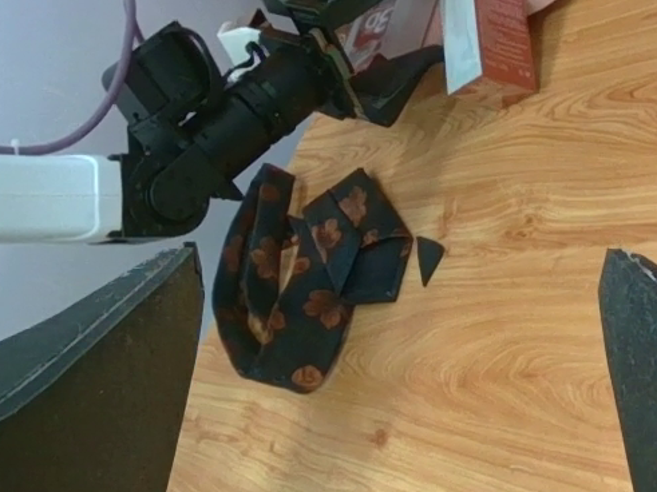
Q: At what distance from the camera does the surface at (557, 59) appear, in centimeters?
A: about 64.6cm
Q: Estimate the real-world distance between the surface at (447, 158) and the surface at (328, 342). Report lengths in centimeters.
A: about 17.7cm
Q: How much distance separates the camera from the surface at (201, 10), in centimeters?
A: about 96.4cm
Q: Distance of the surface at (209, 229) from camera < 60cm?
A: no
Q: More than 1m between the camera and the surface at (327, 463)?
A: no
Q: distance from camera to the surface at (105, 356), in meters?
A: about 0.110m
